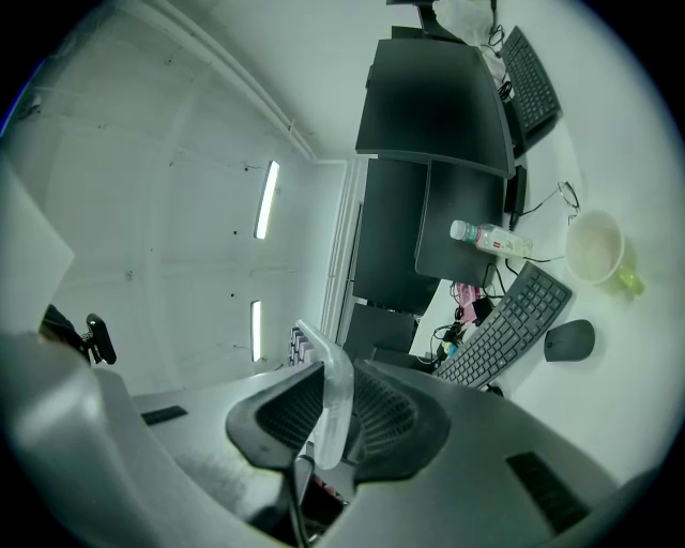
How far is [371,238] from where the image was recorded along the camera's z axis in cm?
64.6

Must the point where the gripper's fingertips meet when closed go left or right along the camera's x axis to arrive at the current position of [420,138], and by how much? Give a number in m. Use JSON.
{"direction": "right", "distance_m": 0.152}

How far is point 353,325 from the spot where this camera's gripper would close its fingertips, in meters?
0.68

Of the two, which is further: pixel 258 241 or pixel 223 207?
pixel 258 241

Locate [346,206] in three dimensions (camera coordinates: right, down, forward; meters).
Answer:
(0.048, -1.457, 3.073)

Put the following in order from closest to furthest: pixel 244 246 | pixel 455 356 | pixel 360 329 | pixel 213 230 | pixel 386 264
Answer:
pixel 455 356 < pixel 386 264 < pixel 360 329 < pixel 213 230 < pixel 244 246

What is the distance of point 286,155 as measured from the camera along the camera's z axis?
2.69 m

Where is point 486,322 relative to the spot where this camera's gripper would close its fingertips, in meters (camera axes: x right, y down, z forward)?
(0.355, 0.054, 0.205)

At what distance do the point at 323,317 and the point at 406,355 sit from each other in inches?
113.72

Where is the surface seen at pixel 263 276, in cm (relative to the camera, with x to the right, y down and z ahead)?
(-161.9, -4.0, 307.4)

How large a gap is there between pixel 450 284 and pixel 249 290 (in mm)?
3158

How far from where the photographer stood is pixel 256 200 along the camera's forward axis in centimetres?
248.6

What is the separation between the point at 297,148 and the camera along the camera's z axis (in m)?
2.76

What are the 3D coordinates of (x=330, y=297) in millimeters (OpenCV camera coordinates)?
(-287, 388, 3368)

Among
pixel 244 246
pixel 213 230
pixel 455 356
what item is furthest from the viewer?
pixel 244 246

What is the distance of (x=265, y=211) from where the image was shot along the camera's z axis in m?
2.15

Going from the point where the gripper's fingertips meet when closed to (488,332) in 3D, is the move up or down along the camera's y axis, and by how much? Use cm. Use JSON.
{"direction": "down", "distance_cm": 7.3}

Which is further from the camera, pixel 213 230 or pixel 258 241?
pixel 258 241

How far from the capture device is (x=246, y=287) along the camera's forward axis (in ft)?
9.04

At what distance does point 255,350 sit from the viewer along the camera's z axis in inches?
99.91

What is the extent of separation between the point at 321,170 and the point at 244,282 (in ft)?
8.99

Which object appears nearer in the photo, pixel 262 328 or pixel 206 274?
pixel 206 274

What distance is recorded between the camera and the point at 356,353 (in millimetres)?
723

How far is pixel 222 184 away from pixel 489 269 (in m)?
2.96

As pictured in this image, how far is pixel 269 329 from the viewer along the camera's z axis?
351.8cm

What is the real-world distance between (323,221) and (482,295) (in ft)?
10.37

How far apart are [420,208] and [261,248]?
301.9 centimetres
